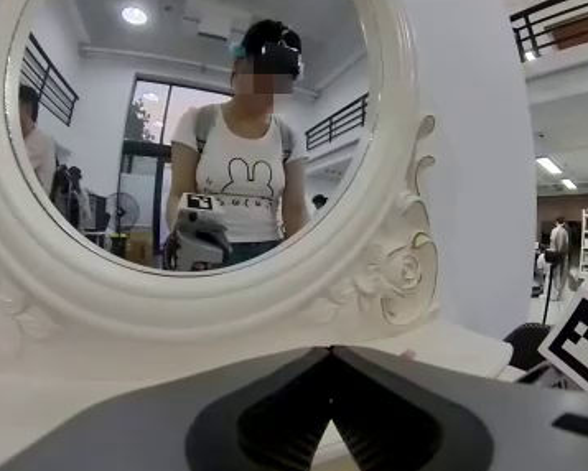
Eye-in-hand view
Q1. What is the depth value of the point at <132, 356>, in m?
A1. 0.194

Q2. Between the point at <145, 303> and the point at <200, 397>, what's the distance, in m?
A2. 0.148

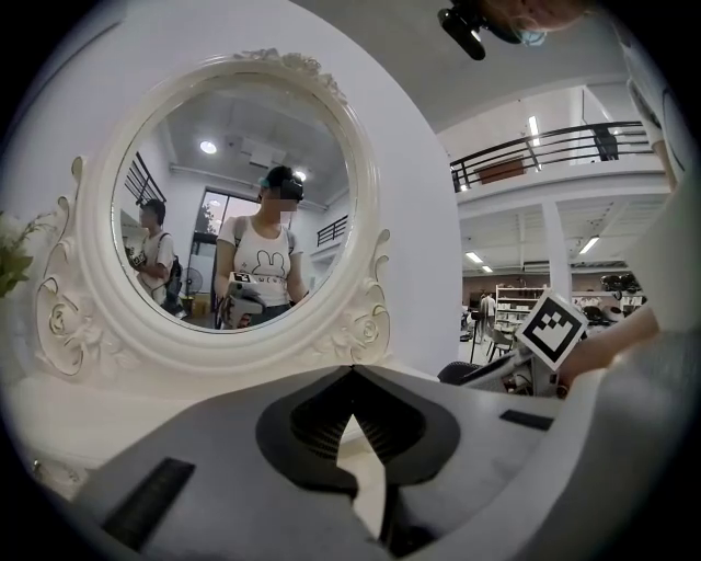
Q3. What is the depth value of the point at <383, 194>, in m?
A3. 0.424

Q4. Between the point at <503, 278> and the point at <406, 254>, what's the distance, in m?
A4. 6.864

